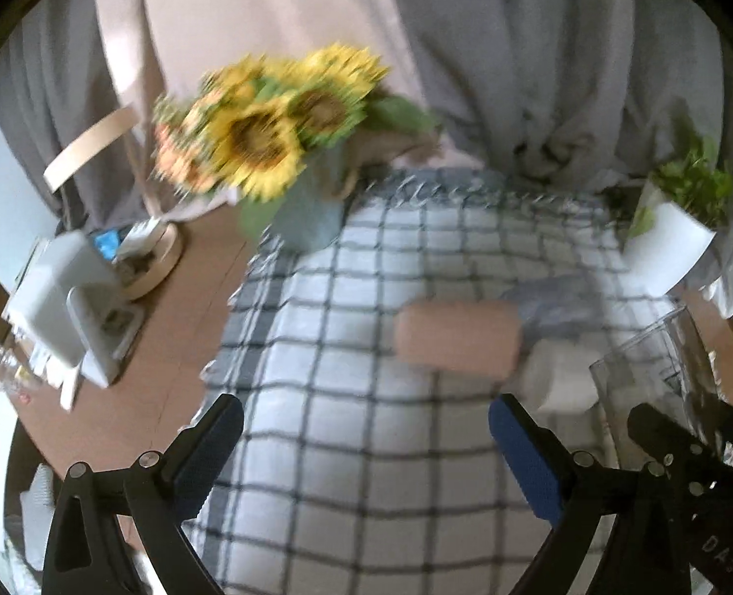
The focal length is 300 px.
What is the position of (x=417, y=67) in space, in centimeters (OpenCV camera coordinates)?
(8.2, -37.5, 37.7)

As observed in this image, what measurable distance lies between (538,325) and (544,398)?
0.246ft

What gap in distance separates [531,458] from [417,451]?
0.620 ft

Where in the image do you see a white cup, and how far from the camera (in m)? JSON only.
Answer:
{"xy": [560, 380], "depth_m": 0.202}

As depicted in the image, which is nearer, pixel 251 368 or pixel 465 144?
pixel 251 368

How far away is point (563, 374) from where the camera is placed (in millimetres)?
203

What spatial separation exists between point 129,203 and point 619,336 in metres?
1.001

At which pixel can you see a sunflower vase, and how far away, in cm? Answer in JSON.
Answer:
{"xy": [301, 209], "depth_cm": 35.3}

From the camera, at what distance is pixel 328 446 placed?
0.247 m

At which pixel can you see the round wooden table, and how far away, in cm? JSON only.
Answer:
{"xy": [164, 371], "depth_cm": 31.6}

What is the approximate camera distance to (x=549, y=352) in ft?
0.722

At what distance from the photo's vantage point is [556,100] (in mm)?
310

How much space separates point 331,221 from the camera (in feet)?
1.312

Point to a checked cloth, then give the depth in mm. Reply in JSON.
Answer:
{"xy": [369, 517], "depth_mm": 202}

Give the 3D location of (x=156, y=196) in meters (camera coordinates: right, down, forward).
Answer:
(-0.444, -0.220, 0.499)

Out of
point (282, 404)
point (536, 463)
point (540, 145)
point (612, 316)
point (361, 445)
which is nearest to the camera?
point (536, 463)

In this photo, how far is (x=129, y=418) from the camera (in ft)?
0.895

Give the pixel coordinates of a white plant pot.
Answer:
(673, 244)

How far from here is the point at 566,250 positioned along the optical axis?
38.1 centimetres

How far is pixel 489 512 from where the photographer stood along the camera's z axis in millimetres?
192

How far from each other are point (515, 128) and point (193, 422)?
583mm

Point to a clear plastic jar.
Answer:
(658, 378)

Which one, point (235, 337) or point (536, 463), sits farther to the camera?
point (235, 337)
